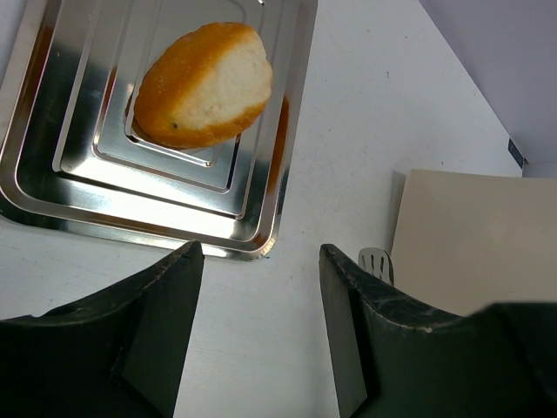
**Question:** quick check: the cream paper bag at pixel (461, 235) or the spot at pixel (231, 269) closer to cam? Tell me briefly.
**Answer:** Going with the spot at pixel (231, 269).

**Question:** Give me the range from the camera to the spot at pixel (261, 329). Tell me briefly.
**Answer:** Roughly 376mm.

**Question:** Please report the distance between the lens and the steel tray at pixel (35, 200). Tell me briefly.
**Answer:** 253mm.

**Question:** Between the spot at pixel (493, 29) and the spot at pixel (547, 275), which is further from where the shot was taken? Tell me briefly.
**Answer:** The spot at pixel (493, 29), I'd say.

**Question:** So how far away from us is the spot at pixel (197, 404) in this picture? Tell me briefly.
**Answer:** The camera is 331mm from the spot at pixel (197, 404).

**Question:** How far from the camera would you say the spot at pixel (399, 32) is? Tell me briefly.
**Answer:** It's roughly 538mm from the lens.

**Question:** I'd like the distance from the camera to the spot at pixel (481, 214). Tell me briefly.
**Answer:** 433mm.

**Question:** Using depth, how far is the spot at pixel (231, 269) from the spot at pixel (481, 214)? Tell me briefly.
**Answer:** That's roughly 325mm.

